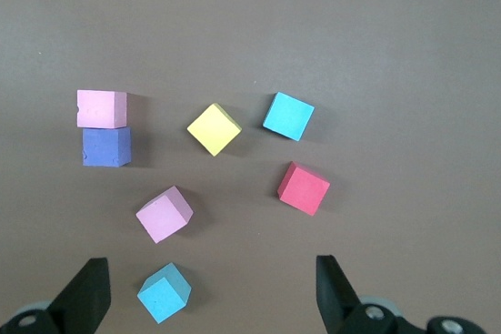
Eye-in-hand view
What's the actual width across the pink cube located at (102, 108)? 7.5cm
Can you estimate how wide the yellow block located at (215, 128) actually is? 6.0cm
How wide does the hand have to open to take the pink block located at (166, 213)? 7.8cm
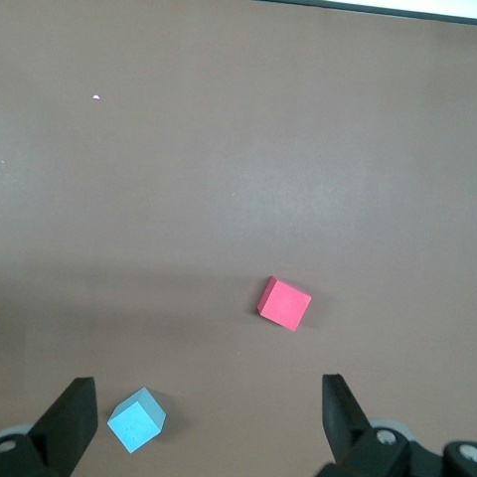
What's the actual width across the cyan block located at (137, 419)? 7.6cm
